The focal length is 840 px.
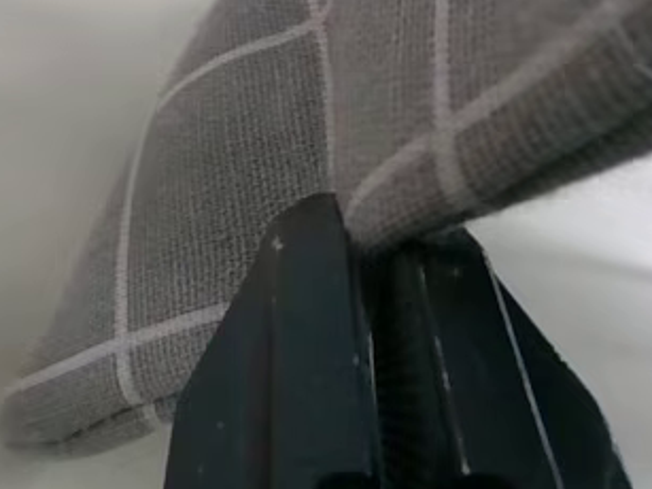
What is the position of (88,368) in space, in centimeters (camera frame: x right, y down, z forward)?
(-3.4, 1.7, 11.8)

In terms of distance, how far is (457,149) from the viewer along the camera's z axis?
72 mm

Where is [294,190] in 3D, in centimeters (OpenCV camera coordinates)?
(-0.4, -0.7, 10.4)

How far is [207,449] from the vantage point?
6.4cm

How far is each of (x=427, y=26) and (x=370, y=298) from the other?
27 mm

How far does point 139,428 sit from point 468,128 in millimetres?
72

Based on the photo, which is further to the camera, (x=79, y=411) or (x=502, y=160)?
(x=79, y=411)

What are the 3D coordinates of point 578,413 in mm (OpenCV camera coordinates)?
(19, 13, 66)

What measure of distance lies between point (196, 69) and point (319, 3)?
0.085 ft

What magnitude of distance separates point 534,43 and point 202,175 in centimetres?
6.1

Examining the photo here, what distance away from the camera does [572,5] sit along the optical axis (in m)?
0.065

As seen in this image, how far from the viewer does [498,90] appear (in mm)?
70

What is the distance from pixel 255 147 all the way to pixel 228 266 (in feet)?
0.057

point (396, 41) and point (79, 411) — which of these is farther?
point (79, 411)

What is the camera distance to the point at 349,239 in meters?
0.073

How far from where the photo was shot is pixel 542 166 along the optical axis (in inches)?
2.77

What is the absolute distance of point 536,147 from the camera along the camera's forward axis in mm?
69

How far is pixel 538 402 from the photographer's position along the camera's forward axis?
0.066 m

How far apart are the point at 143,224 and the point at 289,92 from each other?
0.097 feet

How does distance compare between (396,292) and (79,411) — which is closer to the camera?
(396,292)

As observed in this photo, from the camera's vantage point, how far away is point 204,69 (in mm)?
129
